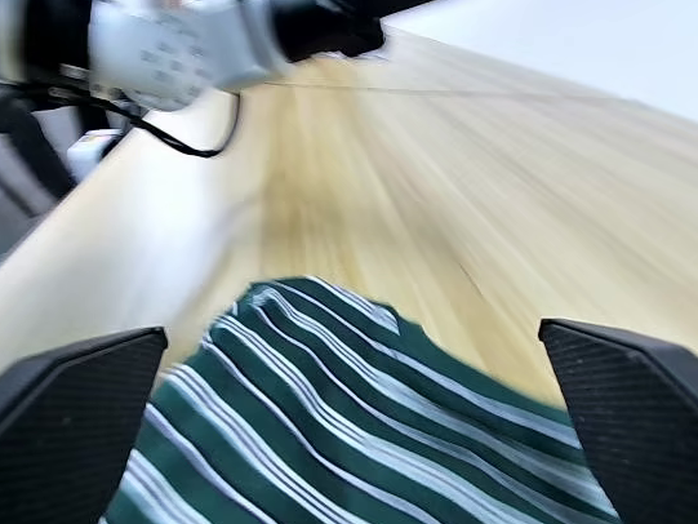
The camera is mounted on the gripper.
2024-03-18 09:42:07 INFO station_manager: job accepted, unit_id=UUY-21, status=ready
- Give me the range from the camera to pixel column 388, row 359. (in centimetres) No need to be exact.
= 21
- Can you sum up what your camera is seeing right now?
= A green cloth with white stripes lies on a light wooden surface between two dark gripper fingers, with a blurry white and black robot arm and a dark cable in the upper left.
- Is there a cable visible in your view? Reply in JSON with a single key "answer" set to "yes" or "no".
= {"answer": "yes"}
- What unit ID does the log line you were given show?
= The unit ID in the log line is UUY-21.
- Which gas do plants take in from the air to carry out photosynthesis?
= Carbon dioxide
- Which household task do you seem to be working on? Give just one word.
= Folding
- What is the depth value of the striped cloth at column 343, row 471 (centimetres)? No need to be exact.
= 16
